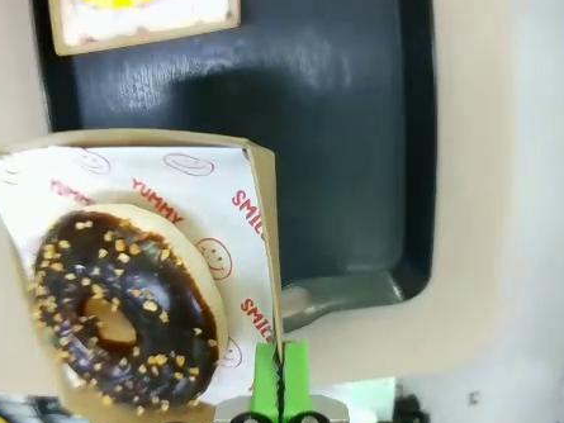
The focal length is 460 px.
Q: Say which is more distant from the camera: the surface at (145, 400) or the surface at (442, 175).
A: the surface at (442, 175)
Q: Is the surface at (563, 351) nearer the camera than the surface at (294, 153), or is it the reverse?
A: the surface at (294, 153)
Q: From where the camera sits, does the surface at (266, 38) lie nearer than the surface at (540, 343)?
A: yes
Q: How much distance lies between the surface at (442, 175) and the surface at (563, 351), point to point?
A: 167.8 cm
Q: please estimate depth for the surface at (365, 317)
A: 41.0 cm
